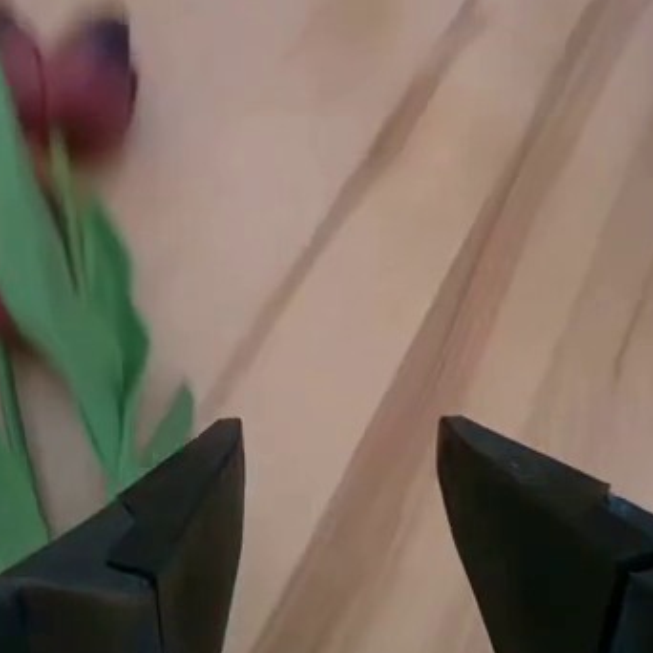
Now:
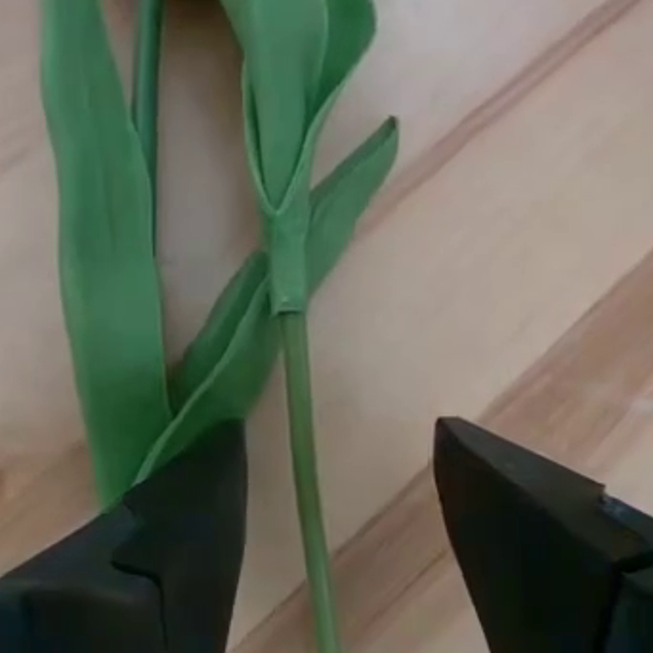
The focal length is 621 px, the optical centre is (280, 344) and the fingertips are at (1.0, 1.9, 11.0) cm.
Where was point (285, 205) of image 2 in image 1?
[122, 464]
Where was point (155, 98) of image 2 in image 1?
[19, 415]
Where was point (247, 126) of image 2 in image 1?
[87, 423]
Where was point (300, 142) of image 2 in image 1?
[125, 421]
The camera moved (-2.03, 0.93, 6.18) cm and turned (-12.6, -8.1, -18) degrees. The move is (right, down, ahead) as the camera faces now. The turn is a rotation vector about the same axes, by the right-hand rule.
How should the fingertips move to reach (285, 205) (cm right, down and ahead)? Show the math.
In image 1: (122, 464)
Lens distortion: small
Without the rotation = (122, 464) rotated by (12.6, 8.1, 18) degrees = (206, 288)
Disparity in y = 288 - 205 = 83 px
Pixels from centre = 288 - 344 = -56 px
Depth = (focal length · move down - pixels from centre · move ahead) / disparity = (621 · 0.93 - (-56) · 6.18) / 83 = (577.53 - (-346.08)) / 83 = 923.61 / 83 = 11.1 cm
Right of the camera = (x - centre x) · depth / focal length = (285 - 280) · 11.1 / 621 = 0.1 cm
Down from the camera = (y - centre y) · depth / focal length = (205 - 344) · 11.1 / 621 = -2.5 cm
Offset = (right, down, depth) - fingertips = (0.1, -2.5, 11.1) - (1.0, 1.9, 11.0) = (-0.9, -4.4, 0.1) cm
Would closing now pinch that exact spot? no
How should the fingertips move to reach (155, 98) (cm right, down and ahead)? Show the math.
In image 1: (19, 415)
Lens distortion: small
Without the rotation = (19, 415) rotated by (12.6, 8.1, 18) degrees = (126, 212)
Disparity in y = 212 - 98 = 114 px
Pixels from centre = 212 - 344 = -132 px
Depth = (focal length · move down - pixels from centre · move ahead) / disparity = (621 · 0.93 - (-132) · 6.18) / 114 = (577.53 - (-815.76)) / 114 = 1393.29 / 114 = 12.2 cm
Right of the camera = (x - centre x) · depth / focal length = (155 - 280) · 12.2 / 621 = -2.5 cm
Down from the camera = (y - centre y) · depth / focal length = (98 - 344) · 12.2 / 621 = -4.8 cm
Offset = (right, down, depth) - fingertips = (-2.5, -4.8, 12.2) - (1.0, 1.9, 11.0) = (-3.5, -6.7, 1.2) cm
Would closing now pinch that exact spot? no
